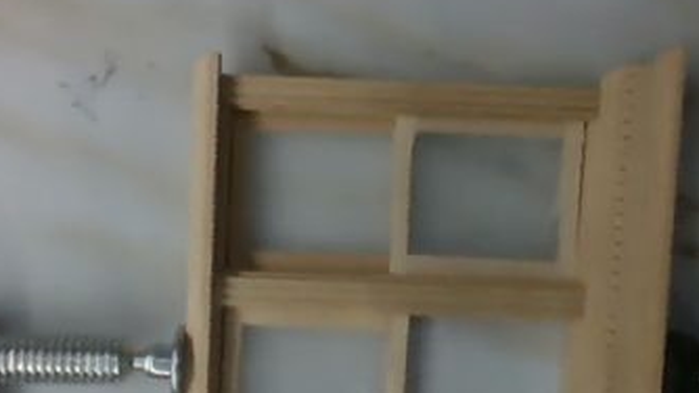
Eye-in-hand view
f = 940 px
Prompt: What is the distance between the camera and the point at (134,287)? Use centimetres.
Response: About 31.4 centimetres

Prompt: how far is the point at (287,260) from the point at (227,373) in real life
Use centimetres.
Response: About 4.2 centimetres

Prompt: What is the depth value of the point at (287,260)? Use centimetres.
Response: About 30.7 centimetres

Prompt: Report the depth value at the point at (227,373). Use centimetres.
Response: About 30.7 centimetres

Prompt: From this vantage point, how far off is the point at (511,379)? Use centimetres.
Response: About 31.4 centimetres

